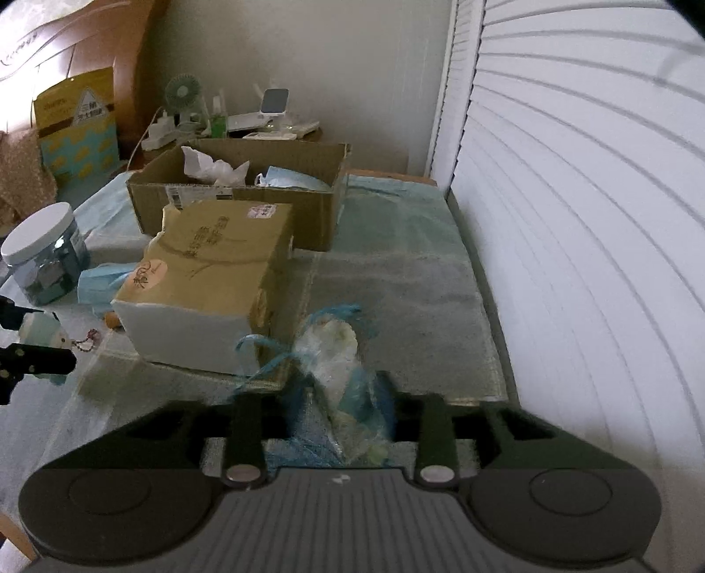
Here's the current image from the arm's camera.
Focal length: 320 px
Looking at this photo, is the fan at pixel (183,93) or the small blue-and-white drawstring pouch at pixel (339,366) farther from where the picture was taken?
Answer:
the fan
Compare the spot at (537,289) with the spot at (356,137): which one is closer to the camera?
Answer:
the spot at (537,289)
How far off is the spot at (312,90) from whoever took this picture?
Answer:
roughly 816 millimetres
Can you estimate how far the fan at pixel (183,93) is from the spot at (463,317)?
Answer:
roughly 842 millimetres
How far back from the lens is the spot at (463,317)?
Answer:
roughly 250 millimetres
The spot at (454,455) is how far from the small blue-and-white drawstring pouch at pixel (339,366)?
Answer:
roughly 66 millimetres
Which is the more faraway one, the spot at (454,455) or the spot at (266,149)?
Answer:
the spot at (266,149)
